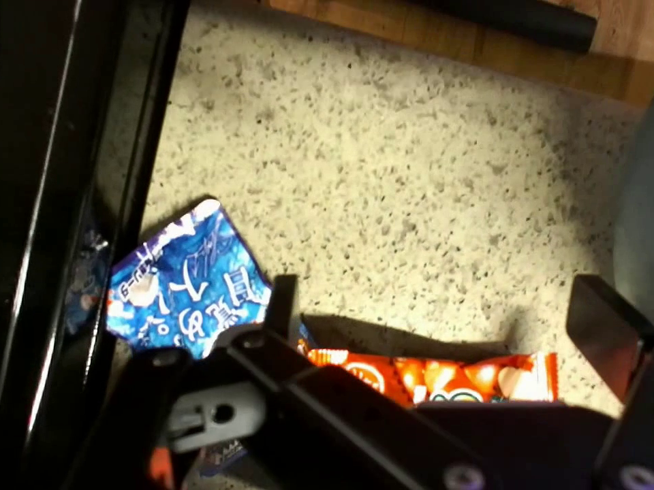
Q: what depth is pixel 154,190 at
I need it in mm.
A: 264
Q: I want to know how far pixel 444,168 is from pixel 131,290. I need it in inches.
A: 6.8
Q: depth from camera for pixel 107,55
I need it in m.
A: 0.202
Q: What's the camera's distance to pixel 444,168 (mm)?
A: 269
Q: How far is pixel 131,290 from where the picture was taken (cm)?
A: 25.0
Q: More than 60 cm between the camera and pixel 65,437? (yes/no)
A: no
